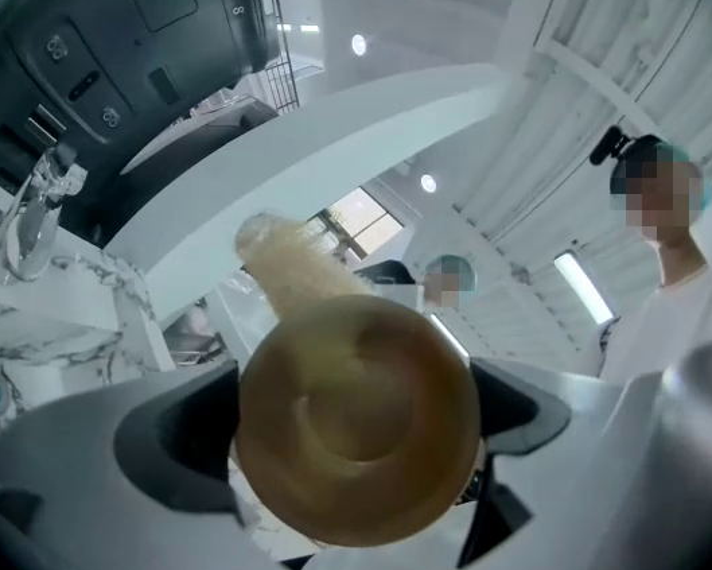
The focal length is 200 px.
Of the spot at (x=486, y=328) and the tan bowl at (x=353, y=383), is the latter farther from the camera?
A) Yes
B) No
B
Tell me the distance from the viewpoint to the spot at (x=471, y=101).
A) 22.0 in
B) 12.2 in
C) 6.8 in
A
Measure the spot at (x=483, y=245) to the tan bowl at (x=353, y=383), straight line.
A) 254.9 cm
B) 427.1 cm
A
